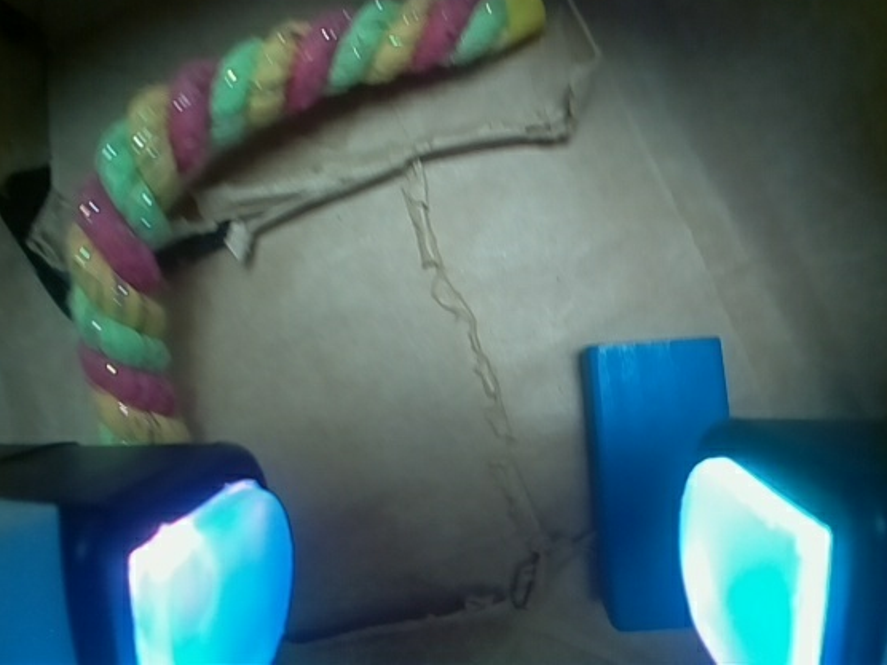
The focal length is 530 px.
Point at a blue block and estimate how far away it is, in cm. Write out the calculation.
Location: (653, 440)
Opposite edges: (651, 342), (669, 629)
Span in the image = √((669 - 651)² + (629 - 342)²) = 288 px
Real span ≈ 6.2 cm
Distance = focal length × real span / span in the image = 530 × 6.2 / 288 = 11.4 cm
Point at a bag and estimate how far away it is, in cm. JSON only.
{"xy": [369, 362], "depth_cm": 13.5}
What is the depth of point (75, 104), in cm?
14.9
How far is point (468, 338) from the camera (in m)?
0.134
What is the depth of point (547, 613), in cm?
12.7
